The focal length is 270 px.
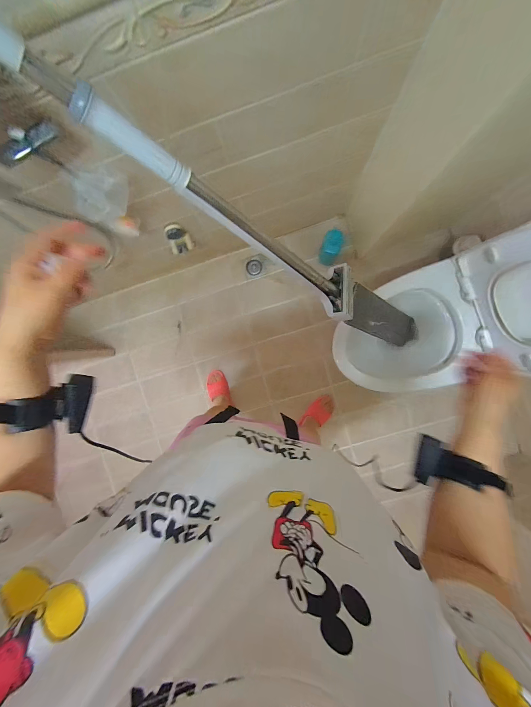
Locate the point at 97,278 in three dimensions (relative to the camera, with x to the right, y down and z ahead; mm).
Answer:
(-742, -332, 1199)

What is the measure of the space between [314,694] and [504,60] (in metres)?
1.33

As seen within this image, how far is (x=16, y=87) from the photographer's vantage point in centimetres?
42.5

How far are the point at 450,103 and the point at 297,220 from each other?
0.60 metres

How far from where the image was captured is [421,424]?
4.114ft

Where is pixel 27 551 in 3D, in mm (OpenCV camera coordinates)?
(-183, 152, 209)

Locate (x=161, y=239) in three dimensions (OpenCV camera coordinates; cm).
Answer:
(-37.5, -41.0, 97.7)

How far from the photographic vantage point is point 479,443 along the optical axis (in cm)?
38.9

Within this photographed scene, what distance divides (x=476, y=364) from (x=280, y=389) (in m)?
0.88

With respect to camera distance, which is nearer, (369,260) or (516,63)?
(516,63)

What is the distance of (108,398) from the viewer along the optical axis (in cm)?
133.9

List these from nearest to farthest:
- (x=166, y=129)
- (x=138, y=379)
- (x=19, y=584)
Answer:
(x=19, y=584)
(x=166, y=129)
(x=138, y=379)

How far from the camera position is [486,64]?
31.09 inches

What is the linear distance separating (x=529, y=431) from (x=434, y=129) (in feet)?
4.03

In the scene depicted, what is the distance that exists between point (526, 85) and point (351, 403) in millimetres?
1131

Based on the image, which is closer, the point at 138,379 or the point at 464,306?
the point at 464,306

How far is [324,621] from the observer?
176 millimetres

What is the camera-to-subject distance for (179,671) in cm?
13.9

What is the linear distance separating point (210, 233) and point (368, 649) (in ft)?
4.23

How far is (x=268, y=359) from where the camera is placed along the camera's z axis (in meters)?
1.31

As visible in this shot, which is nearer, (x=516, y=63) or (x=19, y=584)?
(x=19, y=584)

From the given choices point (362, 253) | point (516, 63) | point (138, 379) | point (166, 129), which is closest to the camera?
point (166, 129)

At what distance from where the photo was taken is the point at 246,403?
4.249 feet
